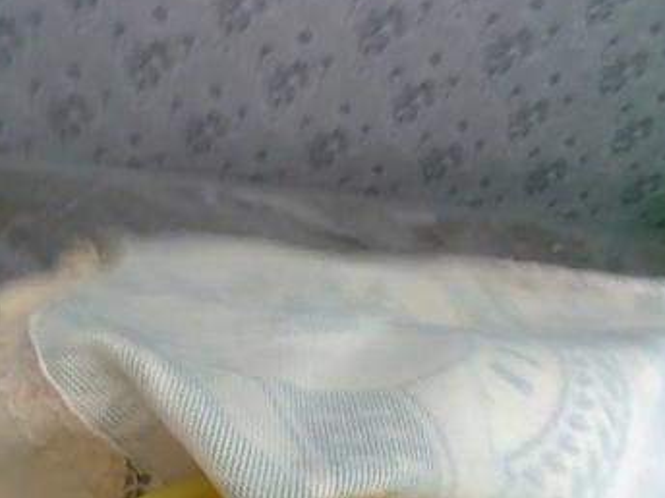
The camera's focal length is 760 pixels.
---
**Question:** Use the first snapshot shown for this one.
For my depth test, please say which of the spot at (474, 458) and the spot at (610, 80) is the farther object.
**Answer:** The spot at (610, 80).

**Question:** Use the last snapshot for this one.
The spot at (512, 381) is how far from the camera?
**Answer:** Around 10.6 cm.

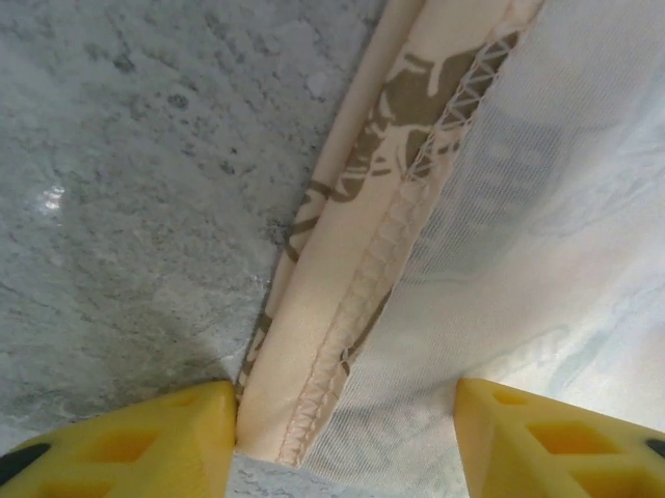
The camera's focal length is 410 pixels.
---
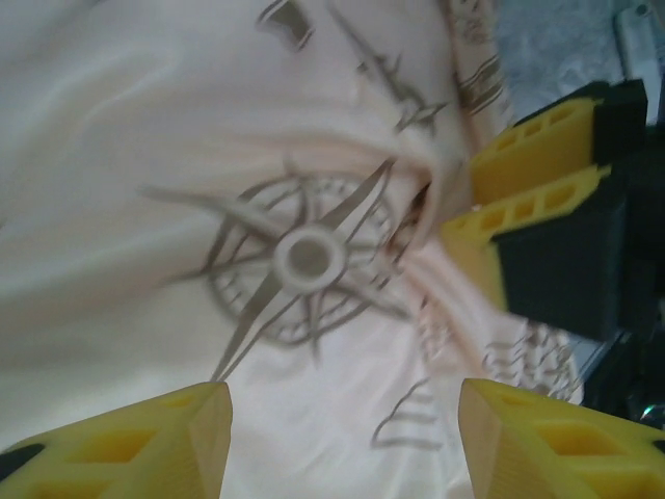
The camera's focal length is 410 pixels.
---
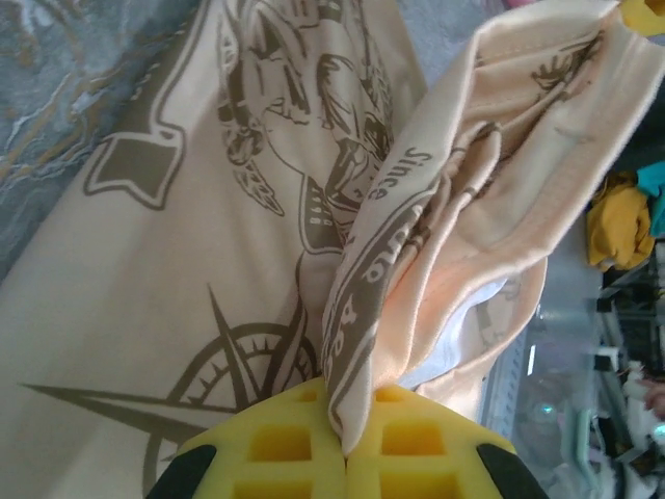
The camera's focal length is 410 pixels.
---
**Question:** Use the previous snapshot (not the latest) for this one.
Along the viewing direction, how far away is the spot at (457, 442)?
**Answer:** Around 20.9 cm.

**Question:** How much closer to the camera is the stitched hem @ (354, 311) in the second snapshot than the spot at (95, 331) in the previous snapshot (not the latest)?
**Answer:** 4.9 cm.

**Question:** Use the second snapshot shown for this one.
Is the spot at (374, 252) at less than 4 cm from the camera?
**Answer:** No.

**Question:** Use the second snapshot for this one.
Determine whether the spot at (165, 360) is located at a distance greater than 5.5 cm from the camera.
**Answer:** Yes.

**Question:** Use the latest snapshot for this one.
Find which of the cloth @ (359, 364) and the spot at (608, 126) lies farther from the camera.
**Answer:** The spot at (608, 126).

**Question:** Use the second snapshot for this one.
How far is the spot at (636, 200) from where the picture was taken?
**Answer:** Around 9.0 cm.

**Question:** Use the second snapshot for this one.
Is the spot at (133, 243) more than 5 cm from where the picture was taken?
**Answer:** Yes.

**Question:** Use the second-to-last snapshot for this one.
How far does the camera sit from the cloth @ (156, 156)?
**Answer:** Around 14.5 cm.

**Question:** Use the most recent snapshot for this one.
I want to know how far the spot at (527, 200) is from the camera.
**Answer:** Around 11.6 cm.

